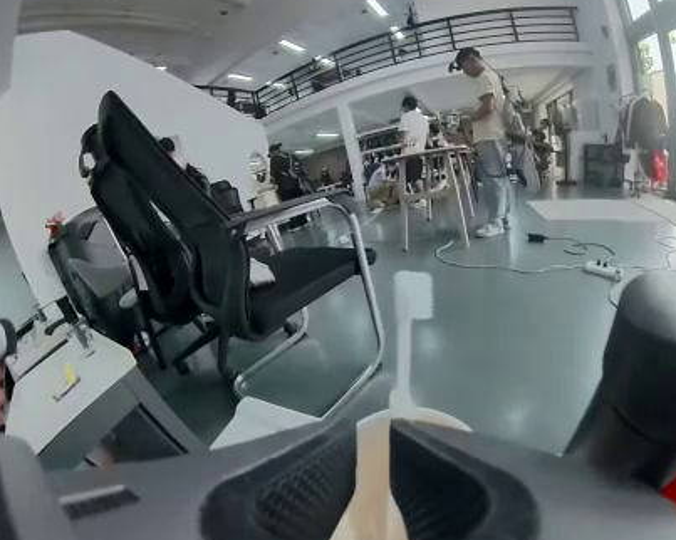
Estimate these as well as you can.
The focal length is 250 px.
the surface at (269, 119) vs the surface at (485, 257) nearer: The surface at (485, 257).
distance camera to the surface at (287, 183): 4.0 m.
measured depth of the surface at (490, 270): 1.4 m.
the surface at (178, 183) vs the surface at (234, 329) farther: The surface at (234, 329).
